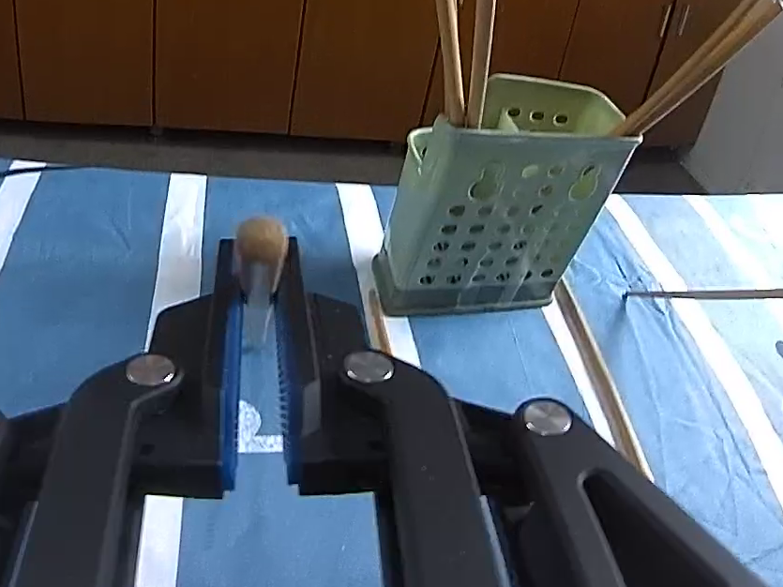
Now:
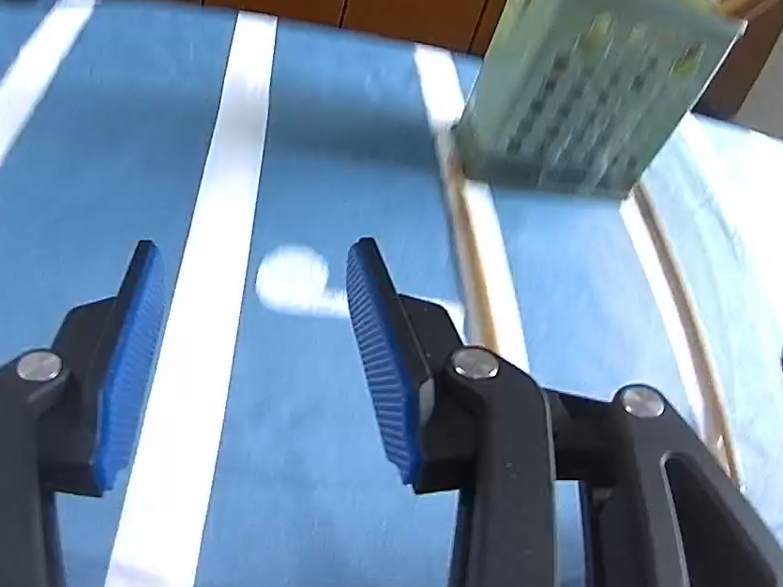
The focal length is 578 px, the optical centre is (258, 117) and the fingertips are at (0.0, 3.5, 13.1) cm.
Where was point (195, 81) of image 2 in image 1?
[135, 246]
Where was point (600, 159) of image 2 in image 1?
[514, 276]
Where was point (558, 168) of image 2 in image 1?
[474, 289]
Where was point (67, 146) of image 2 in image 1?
[26, 320]
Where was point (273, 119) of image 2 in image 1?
[206, 273]
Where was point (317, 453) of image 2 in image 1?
[263, 565]
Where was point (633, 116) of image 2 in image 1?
[539, 235]
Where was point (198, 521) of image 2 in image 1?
out of view
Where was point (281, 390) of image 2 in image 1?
[226, 519]
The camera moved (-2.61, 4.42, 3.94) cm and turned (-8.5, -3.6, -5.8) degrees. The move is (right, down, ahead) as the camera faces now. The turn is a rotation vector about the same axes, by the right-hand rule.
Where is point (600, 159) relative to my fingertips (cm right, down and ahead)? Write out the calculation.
Match in image 1: (514, 276)
Lens distortion: too large to triangulate
Estimated depth ≈ 30.0 cm
Right of the camera ≈ 20.4 cm
Down from the camera ≈ 2.5 cm
From the fingertips = (right, down, depth) − fingertips = (20.4, 2.5, 30.0) − (0.0, 3.5, 13.1) = (20.4, -1.0, 16.9) cm
Between the fingers? no
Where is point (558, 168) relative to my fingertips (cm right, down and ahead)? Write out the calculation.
Match in image 1: (474, 289)
Lens distortion: too large to triangulate
Estimated depth ≈ 30.7 cm
Right of the camera ≈ 17.7 cm
Down from the camera ≈ 3.0 cm
From the fingertips = (right, down, depth) − fingertips = (17.7, 3.0, 30.7) − (0.0, 3.5, 13.1) = (17.7, -0.5, 17.6) cm
Between the fingers? no
